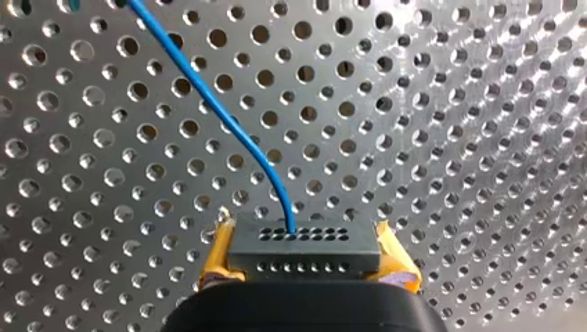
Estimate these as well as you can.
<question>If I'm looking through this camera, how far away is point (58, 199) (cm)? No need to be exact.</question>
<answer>21 cm.</answer>
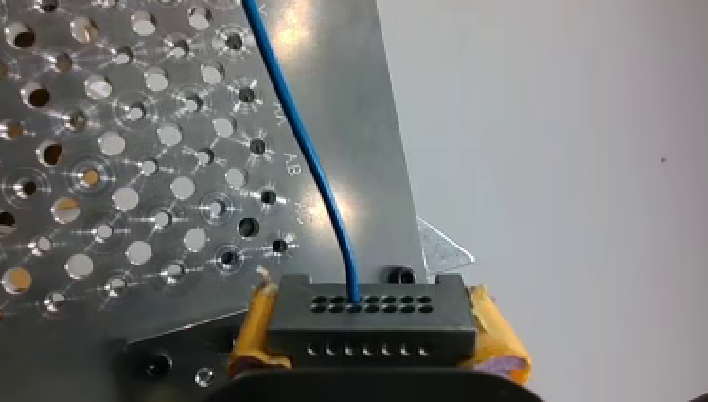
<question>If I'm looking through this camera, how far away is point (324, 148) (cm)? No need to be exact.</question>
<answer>23 cm.</answer>
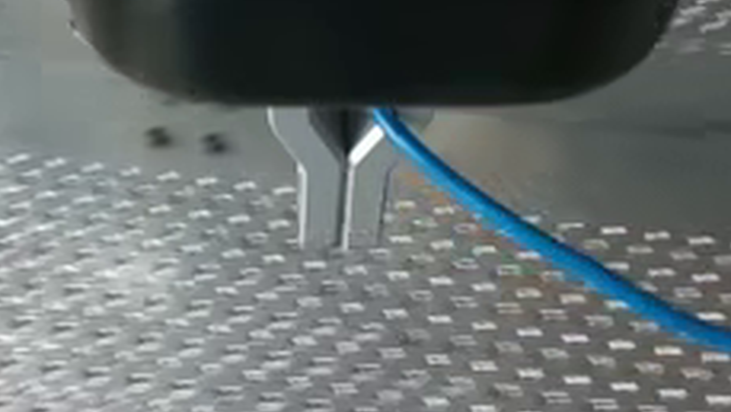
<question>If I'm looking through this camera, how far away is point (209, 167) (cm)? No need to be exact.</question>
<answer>49 cm.</answer>
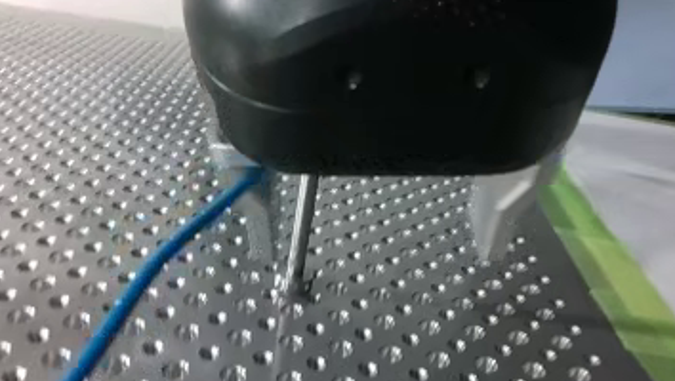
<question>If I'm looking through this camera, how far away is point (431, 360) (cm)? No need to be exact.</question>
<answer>23 cm.</answer>
